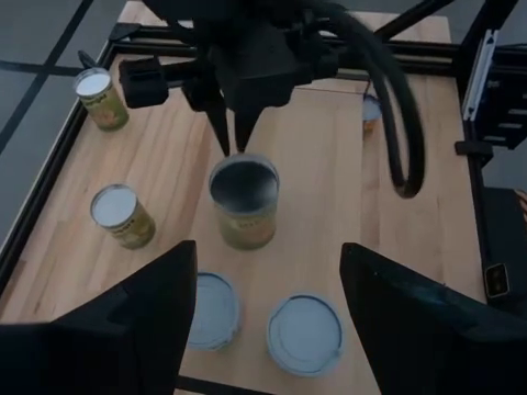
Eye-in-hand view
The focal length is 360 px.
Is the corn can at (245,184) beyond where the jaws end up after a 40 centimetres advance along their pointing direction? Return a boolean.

false

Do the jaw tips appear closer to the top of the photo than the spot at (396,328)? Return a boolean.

true

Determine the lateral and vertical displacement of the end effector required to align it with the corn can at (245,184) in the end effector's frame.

1.0 centimetres left, 4.7 centimetres down

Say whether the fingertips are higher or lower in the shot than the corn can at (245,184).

lower

